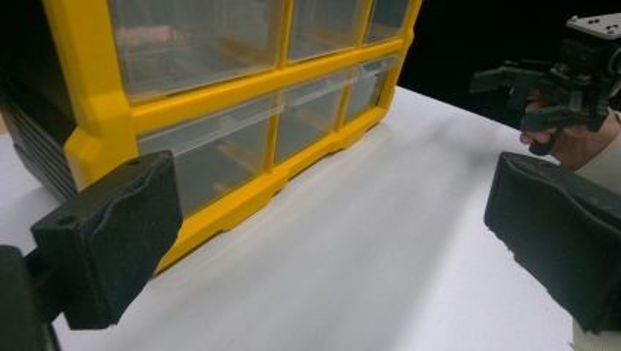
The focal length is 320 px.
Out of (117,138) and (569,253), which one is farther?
(117,138)

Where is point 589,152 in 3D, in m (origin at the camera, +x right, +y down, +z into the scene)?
(0.343, -0.027, 0.384)

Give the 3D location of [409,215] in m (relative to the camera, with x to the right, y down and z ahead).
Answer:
(0.100, 0.041, 0.315)

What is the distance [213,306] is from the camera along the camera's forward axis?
0.206 m

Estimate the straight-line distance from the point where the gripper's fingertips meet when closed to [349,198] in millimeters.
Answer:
213

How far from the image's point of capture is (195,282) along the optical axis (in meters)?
0.218

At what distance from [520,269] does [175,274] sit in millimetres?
287

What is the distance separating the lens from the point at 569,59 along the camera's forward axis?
360mm

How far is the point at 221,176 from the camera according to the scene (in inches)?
9.58

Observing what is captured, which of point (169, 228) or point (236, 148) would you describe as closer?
point (169, 228)

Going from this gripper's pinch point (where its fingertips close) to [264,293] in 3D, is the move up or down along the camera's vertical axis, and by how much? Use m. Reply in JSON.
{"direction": "down", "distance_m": 0.076}

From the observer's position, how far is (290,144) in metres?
0.305

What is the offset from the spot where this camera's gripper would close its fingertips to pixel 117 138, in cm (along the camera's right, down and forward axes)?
(-9.8, -2.3, 3.2)

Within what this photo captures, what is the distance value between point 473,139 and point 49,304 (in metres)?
0.529

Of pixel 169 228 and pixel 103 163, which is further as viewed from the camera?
pixel 103 163

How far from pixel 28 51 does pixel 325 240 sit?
222 millimetres

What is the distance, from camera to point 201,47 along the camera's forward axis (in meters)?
0.175

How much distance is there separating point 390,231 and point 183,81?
8.36 inches

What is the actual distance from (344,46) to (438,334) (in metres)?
0.253

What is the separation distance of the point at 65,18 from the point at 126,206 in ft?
0.304

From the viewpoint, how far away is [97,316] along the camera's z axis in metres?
0.061

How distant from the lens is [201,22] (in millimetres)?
168

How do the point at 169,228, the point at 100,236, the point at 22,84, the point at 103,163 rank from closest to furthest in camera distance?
the point at 100,236
the point at 169,228
the point at 103,163
the point at 22,84

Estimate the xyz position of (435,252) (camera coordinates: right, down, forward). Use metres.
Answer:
(0.112, 0.069, 0.279)

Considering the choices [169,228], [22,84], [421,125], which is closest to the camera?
[169,228]

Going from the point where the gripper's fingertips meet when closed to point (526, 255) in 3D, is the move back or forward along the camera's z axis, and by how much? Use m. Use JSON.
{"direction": "back", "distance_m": 0.038}

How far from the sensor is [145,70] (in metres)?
0.154
